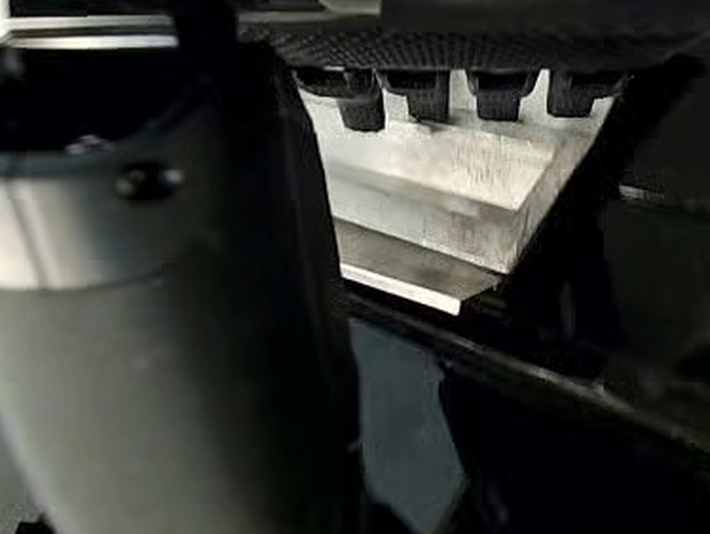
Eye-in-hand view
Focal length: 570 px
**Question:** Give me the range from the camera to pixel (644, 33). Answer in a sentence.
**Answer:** It's about 6.0 centimeters away.

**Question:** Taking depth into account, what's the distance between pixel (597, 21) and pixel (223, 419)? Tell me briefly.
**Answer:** Looks like 5.6 centimeters.

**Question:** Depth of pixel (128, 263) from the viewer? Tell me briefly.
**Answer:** About 5.1 centimeters.

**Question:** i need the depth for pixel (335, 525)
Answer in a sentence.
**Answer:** The depth is 7.5 centimeters.

